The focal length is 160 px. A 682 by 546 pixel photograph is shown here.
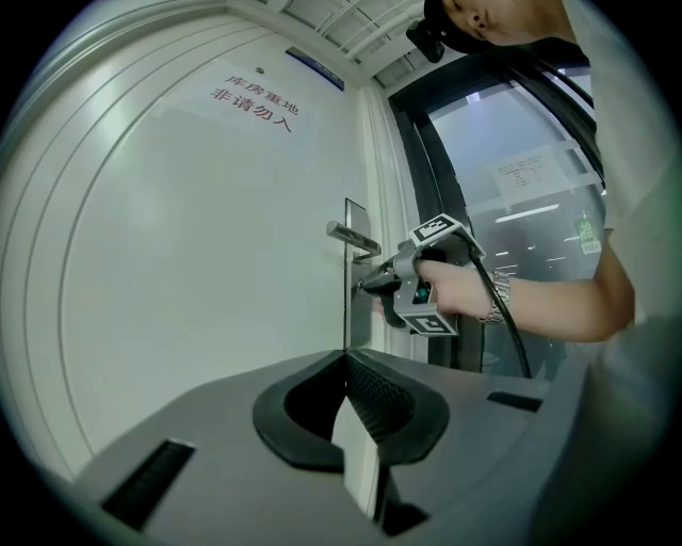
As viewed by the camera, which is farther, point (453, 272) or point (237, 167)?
point (237, 167)

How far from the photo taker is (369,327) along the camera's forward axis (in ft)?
1.110

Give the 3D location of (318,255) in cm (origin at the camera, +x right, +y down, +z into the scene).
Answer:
(-4.5, -2.9, 28.5)

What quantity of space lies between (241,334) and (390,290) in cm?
22.5

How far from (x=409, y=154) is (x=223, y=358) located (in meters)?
1.025

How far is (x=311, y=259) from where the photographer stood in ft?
0.899

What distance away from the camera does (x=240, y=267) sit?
195 millimetres

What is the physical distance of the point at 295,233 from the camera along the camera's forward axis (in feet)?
0.850

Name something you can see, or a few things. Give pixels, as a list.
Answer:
- paper notice (529, 172)
- little green sign (585, 228)
- blue plate (314, 66)
- glass panel (500, 129)

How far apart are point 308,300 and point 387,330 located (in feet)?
0.647

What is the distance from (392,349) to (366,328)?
0.088m

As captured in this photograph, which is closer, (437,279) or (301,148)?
(437,279)

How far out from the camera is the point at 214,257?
0.567 ft

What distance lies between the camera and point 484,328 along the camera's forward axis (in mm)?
479

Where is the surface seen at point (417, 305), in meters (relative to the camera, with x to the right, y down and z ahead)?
(0.080, 0.037, 0.164)

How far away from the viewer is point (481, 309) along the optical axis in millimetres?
140

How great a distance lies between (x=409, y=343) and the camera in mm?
371
